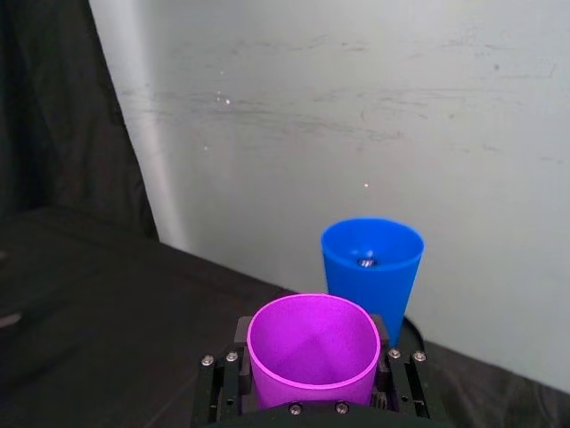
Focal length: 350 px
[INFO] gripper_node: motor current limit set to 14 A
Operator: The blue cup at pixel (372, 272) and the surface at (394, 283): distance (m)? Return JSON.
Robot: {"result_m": 0.016}
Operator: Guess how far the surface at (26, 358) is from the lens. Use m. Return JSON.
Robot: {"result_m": 0.369}
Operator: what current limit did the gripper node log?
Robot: 14 A
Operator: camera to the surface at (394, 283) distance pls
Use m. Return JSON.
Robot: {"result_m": 0.195}
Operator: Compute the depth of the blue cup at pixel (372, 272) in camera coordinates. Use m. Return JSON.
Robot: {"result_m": 0.191}
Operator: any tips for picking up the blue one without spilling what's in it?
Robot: Grip it gently by the sides and keep it upright so the small shiny thing inside doesn't fall out.
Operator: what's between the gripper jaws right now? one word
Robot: Cup
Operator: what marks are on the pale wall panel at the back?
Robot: It has dark horizontal scuffs and scratches, plus a few small white specks.
